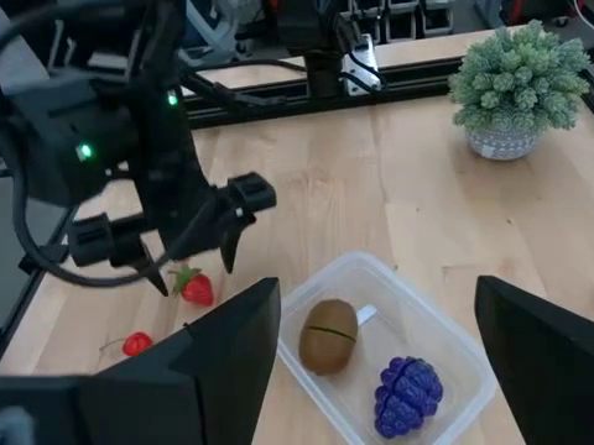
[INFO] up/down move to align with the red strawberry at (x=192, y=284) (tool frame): Down 14.6 centimetres.
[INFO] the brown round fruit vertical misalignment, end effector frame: Down 14.8 centimetres.
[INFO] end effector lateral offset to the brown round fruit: Left 1.8 centimetres.
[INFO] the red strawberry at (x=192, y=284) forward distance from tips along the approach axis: 26.8 centimetres.
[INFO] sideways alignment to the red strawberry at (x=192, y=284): Left 16.1 centimetres.
